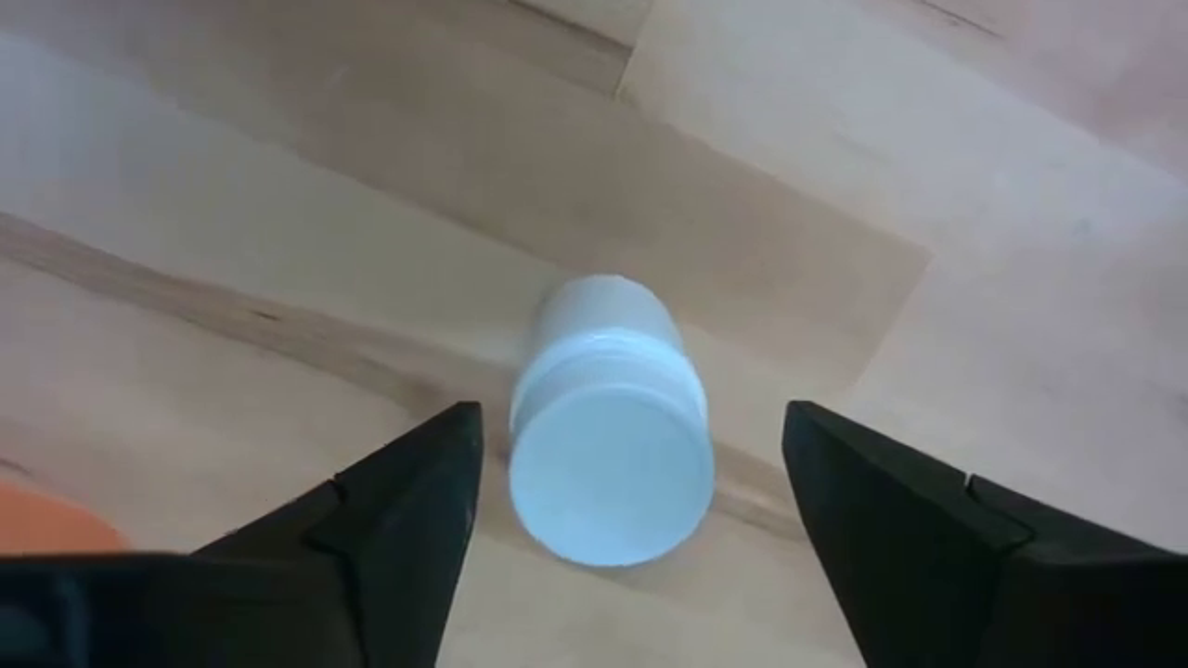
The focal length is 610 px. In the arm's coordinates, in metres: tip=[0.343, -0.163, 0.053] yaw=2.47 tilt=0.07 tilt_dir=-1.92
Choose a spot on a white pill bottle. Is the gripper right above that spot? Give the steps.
White pill bottle: pixel (613, 470)
Spot straight below the gripper: (648, 435)
Gap right in the picture ~ -0.007 m
Gap up in the picture ~ -0.003 m
Picture right, in the arm's axes = (cos(yaw), sin(yaw)) = (cos(2.47), sin(2.47)) = (-0.783, 0.622)
Picture up, in the arm's axes = (-sin(yaw), cos(yaw)) = (-0.622, -0.783)
Move = gap right * picture right + gap up * picture up = -0.007 * (-0.783, 0.622) + (-0.003) * (-0.622, -0.783) = (0.007, -0.002) m
Goal = tip + move = (0.343, -0.163) + (0.007, -0.002) = (0.350, -0.165) m
Distance to move = sqrt(0.007**2 + (-0.002)**2) = 0.007 m
Lined up (within 0.02 m)? 0.007 < 0.02, so yes
